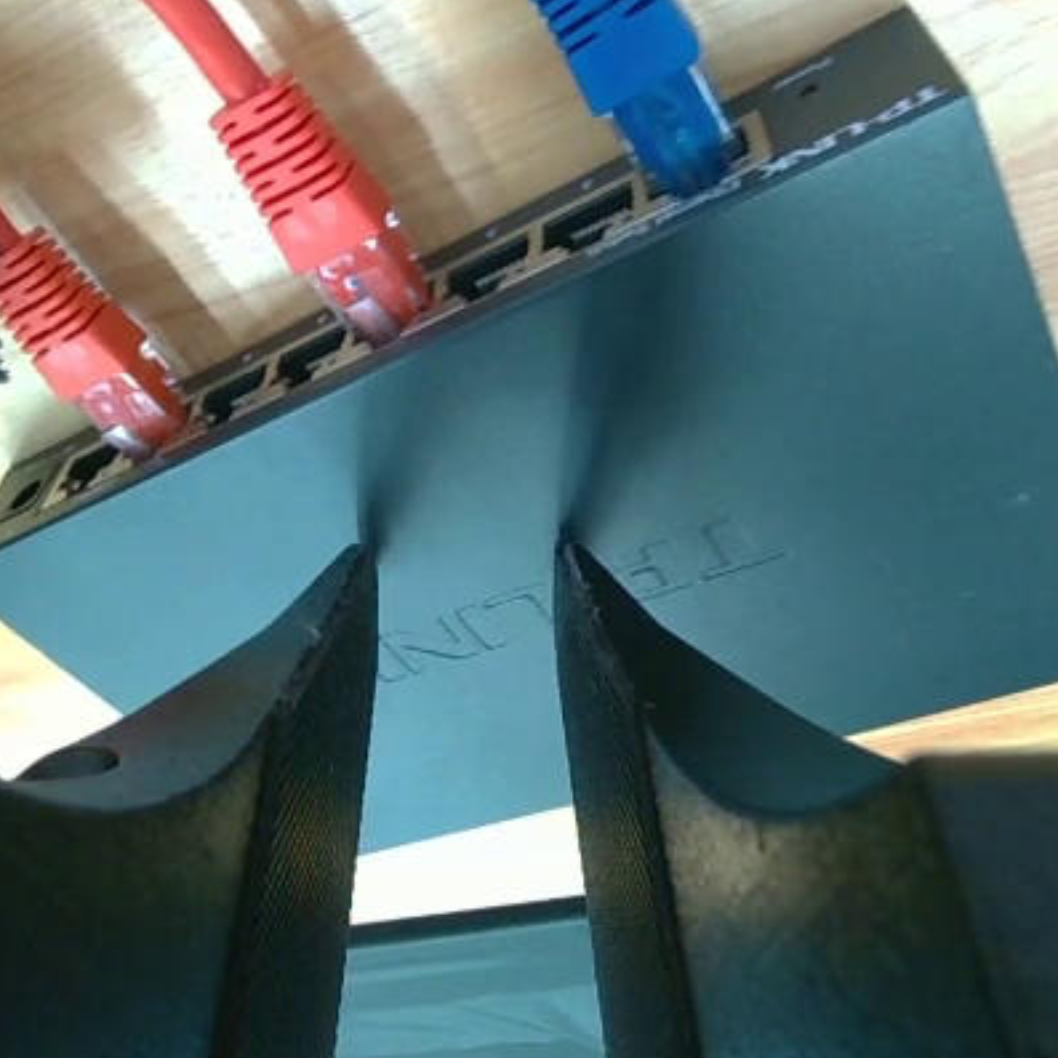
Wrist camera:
> Where along the depth axis is the red plug @ (329, 211), counting from the camera?
0.123 m
> Check the length of the red plug @ (329, 211).
0.033 m
> How far should the jaws open to grab the red plug @ (329, 211)?
0.014 m
